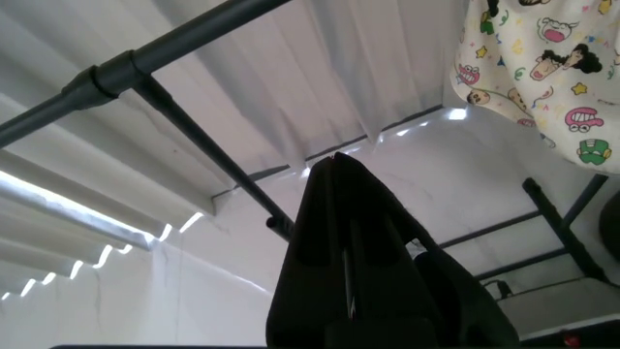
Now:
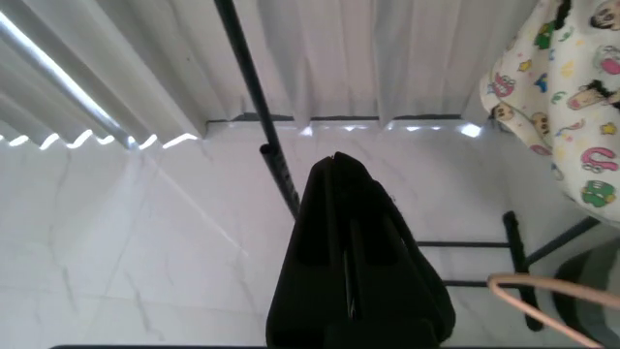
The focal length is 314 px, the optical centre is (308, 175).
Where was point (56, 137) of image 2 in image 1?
[80, 263]
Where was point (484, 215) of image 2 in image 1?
[502, 192]
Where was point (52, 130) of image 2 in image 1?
[75, 258]
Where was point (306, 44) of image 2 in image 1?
[275, 97]
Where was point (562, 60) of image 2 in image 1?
[509, 41]
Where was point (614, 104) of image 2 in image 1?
[574, 66]
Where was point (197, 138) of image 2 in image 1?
[207, 215]
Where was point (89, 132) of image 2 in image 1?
[109, 247]
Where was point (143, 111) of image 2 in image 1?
[151, 211]
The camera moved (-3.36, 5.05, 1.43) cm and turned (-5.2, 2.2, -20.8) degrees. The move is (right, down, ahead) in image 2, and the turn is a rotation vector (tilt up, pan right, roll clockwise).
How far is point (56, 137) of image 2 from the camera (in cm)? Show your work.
Same point in image 1: (80, 263)
Lens distortion: small
Corrected for the turn = (80, 263) rotated by (5.2, -2.2, 20.8) degrees = (52, 146)
Shift in y = 146 - 137 = 9 px, too small to triangulate
Depth ≈ 171.5 cm
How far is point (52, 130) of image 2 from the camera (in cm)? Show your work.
Same point in image 1: (75, 258)
Lens distortion: small
Corrected for the turn = (75, 258) rotated by (5.2, -2.2, 20.8) degrees = (48, 139)
Shift in y = 139 - 130 = 9 px, too small to triangulate
Depth ≈ 163.1 cm
